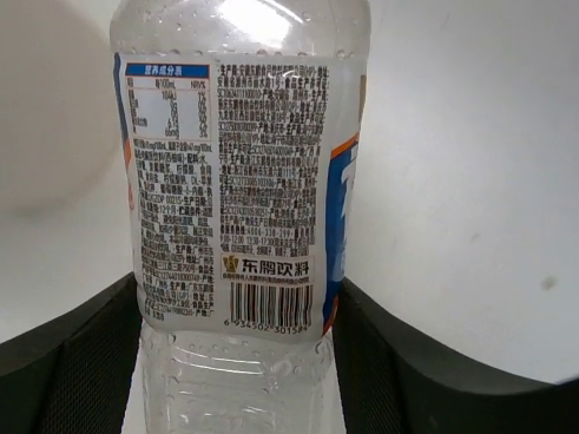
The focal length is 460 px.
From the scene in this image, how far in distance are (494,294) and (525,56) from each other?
0.161m

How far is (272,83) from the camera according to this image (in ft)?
0.325

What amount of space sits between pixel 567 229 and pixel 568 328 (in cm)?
6.6

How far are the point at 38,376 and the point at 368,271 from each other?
0.909ft

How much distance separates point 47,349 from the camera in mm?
82

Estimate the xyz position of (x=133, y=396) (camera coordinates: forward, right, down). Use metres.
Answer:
(0.357, -0.125, 0.144)

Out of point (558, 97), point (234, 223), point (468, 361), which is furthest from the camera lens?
point (558, 97)

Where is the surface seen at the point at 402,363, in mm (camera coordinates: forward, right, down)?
(80, 19, 25)

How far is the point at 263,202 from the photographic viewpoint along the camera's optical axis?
110 millimetres

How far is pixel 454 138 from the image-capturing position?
32.6cm

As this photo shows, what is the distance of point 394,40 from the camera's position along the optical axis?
0.330 metres

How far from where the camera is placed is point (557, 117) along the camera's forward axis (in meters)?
0.318

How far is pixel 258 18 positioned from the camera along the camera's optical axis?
0.102m

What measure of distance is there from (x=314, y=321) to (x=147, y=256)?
0.153ft

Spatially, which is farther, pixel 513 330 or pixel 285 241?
pixel 513 330

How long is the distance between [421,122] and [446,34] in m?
0.061

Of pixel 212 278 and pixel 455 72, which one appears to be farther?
pixel 455 72

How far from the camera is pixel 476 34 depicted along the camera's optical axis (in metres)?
0.324

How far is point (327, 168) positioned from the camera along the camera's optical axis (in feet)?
0.352

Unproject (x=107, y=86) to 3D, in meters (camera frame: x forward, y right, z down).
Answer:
(0.355, -0.142, -0.102)

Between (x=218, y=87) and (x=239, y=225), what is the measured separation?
3.2 centimetres

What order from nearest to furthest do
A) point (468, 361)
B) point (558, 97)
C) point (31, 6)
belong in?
point (468, 361) → point (558, 97) → point (31, 6)
